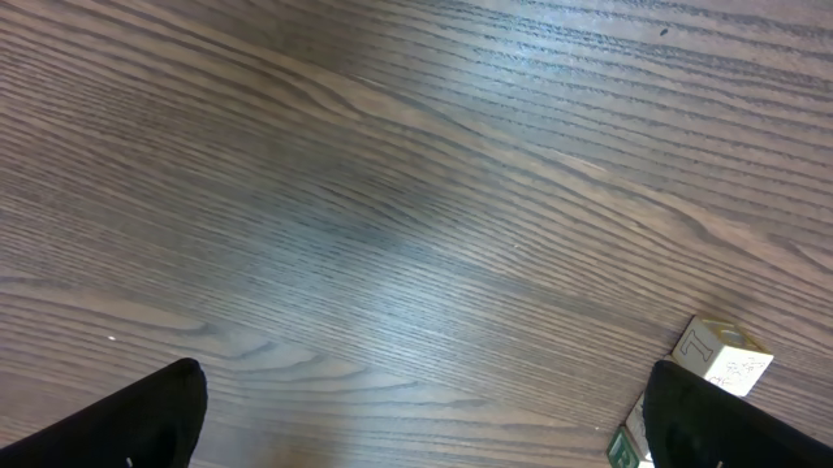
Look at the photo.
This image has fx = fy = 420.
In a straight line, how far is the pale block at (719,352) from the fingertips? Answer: 8.4in
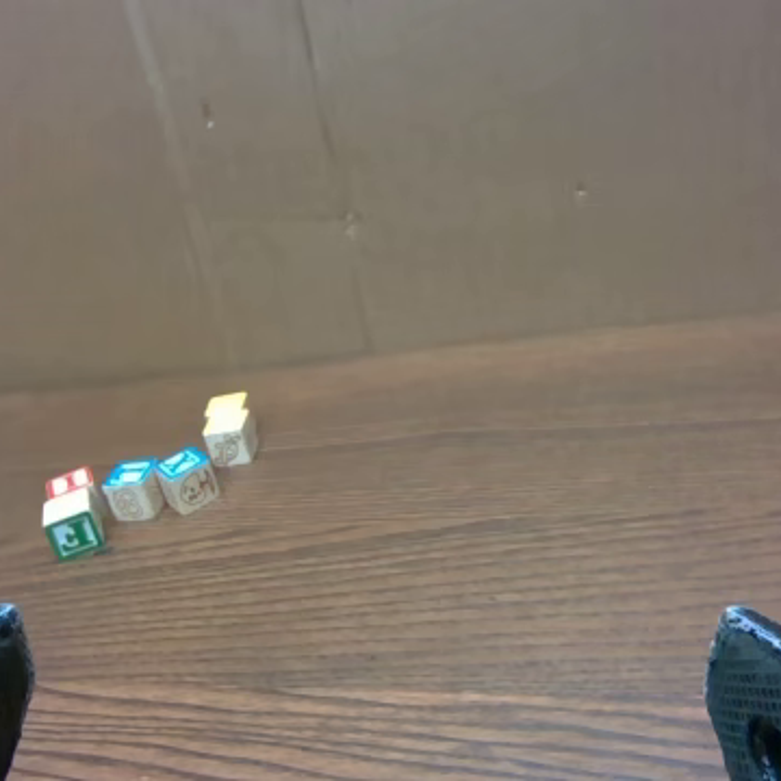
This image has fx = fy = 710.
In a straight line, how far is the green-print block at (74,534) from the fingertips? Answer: 16.0in
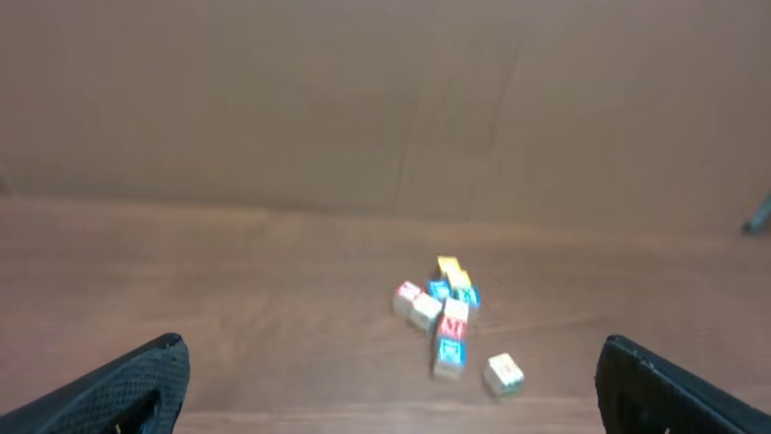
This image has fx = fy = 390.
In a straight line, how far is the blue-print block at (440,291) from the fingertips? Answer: 17.4in
